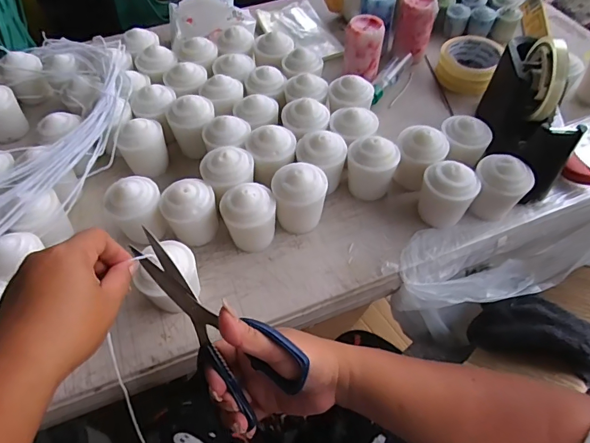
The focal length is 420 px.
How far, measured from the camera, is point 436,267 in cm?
46.6

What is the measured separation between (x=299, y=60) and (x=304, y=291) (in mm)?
324

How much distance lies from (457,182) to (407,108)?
23.3 centimetres

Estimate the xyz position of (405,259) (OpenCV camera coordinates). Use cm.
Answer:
(12.0, 4.1, 45.6)

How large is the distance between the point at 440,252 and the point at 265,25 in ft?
1.635

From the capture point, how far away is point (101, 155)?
481 mm

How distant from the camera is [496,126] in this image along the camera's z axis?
0.528m

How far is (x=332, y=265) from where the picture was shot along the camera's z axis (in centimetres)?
45.1

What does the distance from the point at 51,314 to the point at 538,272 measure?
23.68 inches

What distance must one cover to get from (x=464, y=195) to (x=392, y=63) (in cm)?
29.1

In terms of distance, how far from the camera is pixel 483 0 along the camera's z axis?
0.693m

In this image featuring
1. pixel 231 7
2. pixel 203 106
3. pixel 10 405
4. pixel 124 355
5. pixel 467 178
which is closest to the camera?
pixel 10 405

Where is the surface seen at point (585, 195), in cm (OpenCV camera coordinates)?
(34.8, -3.1, 50.6)

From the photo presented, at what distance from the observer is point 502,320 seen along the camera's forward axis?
0.568 meters

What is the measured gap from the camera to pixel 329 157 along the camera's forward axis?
0.462m

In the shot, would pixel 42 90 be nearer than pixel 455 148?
No

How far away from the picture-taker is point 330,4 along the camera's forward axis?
2.441ft

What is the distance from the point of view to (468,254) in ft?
1.556

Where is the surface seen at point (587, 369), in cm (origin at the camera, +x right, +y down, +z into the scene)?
(33.7, 17.1, 48.8)

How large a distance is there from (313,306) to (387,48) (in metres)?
0.467

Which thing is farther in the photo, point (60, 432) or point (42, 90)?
point (60, 432)

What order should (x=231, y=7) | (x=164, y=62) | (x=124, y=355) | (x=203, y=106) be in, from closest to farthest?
(x=124, y=355)
(x=203, y=106)
(x=164, y=62)
(x=231, y=7)
